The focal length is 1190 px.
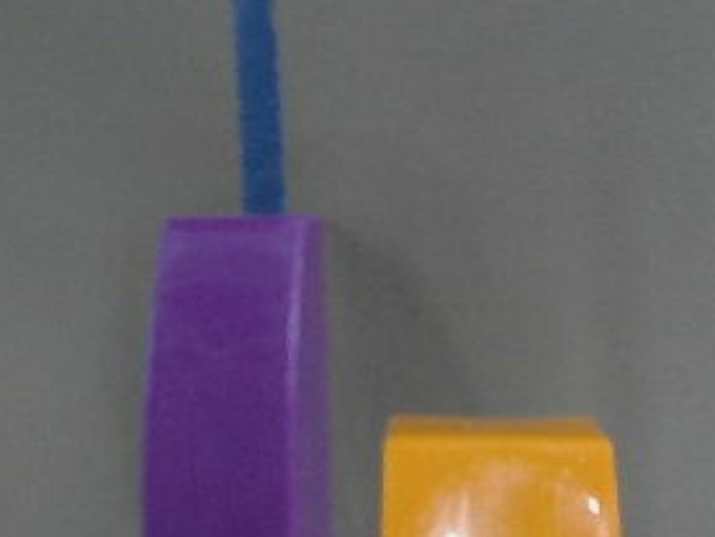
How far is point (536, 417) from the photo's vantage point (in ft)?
0.861

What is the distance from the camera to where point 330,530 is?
268mm

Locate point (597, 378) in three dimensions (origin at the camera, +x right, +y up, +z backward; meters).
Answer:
(0.052, -0.024, -0.260)

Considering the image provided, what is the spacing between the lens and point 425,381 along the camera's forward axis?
0.872ft

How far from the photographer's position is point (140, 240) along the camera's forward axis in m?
0.274

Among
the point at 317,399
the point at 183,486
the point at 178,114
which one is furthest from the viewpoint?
the point at 178,114

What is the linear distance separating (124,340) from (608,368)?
109 mm

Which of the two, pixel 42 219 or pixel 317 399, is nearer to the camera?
pixel 317 399

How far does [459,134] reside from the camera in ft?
0.857

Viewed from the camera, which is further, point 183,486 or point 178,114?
point 178,114

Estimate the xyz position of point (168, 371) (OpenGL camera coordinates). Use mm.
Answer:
(-35, -19, -228)

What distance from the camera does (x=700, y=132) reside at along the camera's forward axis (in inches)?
9.97

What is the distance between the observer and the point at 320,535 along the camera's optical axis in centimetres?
25.2

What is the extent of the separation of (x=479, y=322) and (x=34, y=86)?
0.116m

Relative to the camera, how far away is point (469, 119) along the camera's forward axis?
261mm

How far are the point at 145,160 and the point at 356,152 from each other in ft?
0.160

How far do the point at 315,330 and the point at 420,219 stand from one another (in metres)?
0.037

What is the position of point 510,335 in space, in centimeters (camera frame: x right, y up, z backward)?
(3.4, -1.5, -26.2)

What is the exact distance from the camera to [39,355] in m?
0.280

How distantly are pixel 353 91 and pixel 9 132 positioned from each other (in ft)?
0.267

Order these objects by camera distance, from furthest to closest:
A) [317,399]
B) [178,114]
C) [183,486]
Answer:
[178,114] > [317,399] > [183,486]

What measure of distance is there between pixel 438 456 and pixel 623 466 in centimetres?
10.9
